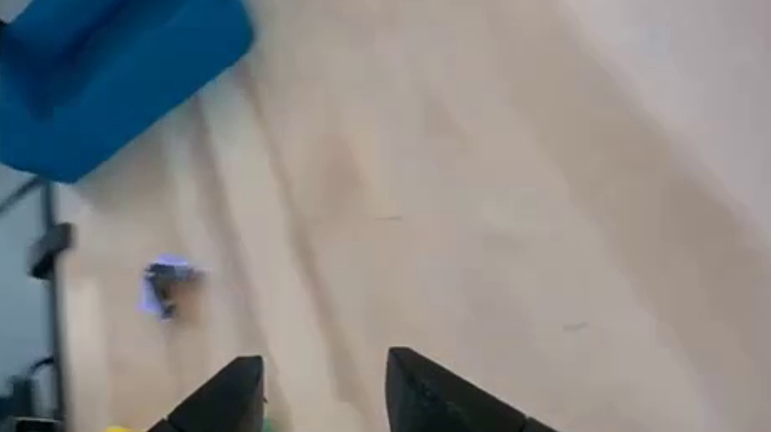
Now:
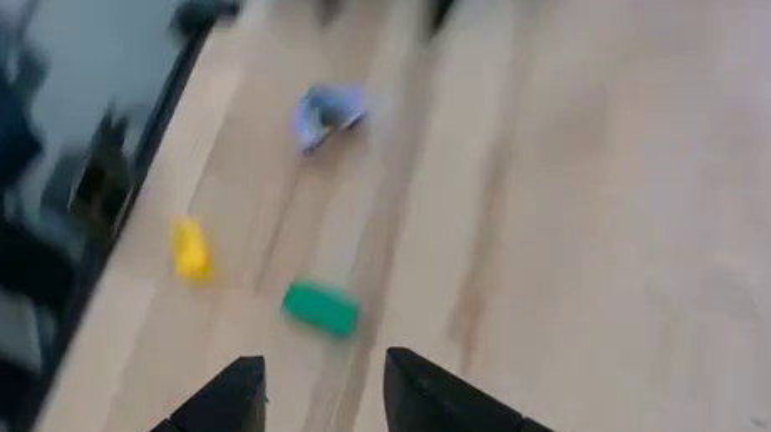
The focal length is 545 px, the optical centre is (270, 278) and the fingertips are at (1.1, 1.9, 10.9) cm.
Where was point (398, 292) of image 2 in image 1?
[287, 383]
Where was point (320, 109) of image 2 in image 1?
[157, 282]
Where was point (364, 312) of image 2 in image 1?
[275, 421]
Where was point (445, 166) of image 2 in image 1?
[268, 270]
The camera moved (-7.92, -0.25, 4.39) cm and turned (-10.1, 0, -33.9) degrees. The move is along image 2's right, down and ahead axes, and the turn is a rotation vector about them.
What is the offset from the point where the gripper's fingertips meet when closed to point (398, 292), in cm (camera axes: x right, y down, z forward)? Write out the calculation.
In image 1: (287, 383)
Lens distortion: small
Without the rotation = (287, 383) rotated by (10.1, 0, 33.9) degrees = (254, 283)
Shift in x = 254 - 398 = -144 px
Pixels from centre = 254 - 270 = -16 px
Depth = (focal length · move right - pixels from centre · move ahead) / shift = (545 · (-7.92) - (-16) · 4.39) / (-144) = (-4316.4 - (-70.24)) / (-144) = -4246.16 / (-144) = 29.5 cm
Right of the camera = (x - centre x) · depth / focal length = (398 - 270) · 29.5 / 545 = 6.9 cm
Down from the camera = (y - centre y) · depth / focal length = (292 - 278) · 29.5 / 545 = 0.8 cm
From the fingertips = (right, down, depth) - fingertips = (6.9, 0.8, 29.5) - (1.1, 1.9, 10.9) = (5.8, -1.1, 18.6) cm
Between the fingers? no
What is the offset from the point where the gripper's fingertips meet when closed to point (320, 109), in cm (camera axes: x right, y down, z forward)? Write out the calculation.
In image 1: (157, 282)
Lens distortion: small
Without the rotation = (157, 282) rotated by (10.1, 0, 33.9) degrees = (200, 125)
Shift in x = 200 - 320 = -120 px
Pixels from centre = 200 - 270 = -70 px
Depth = (focal length · move right - pixels from centre · move ahead) / shift = (545 · (-7.92) - (-70) · 4.39) / (-120) = (-4316.4 - (-307.3)) / (-120) = -4009.1 / (-120) = 33.4 cm
Right of the camera = (x - centre x) · depth / focal length = (320 - 270) · 33.4 / 545 = 3.1 cm
Down from the camera = (y - centre y) · depth / focal length = (109 - 278) · 33.4 / 545 = -10.4 cm
From the fingertips = (right, down, depth) - fingertips = (3.1, -10.4, 33.4) - (1.1, 1.9, 10.9) = (2.0, -12.3, 22.5) cm
Between the fingers? no
